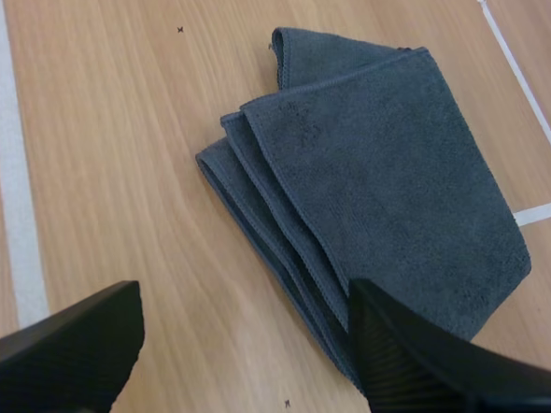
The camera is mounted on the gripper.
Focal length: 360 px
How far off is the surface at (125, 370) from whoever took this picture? About 4.3 inches.
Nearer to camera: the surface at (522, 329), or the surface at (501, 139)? The surface at (522, 329).
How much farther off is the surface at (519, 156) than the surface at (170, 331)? About 5.5 inches.
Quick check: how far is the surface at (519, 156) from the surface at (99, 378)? About 14.5 inches.
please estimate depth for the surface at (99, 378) About 3.7 inches.
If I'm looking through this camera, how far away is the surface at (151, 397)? About 6.9 inches.
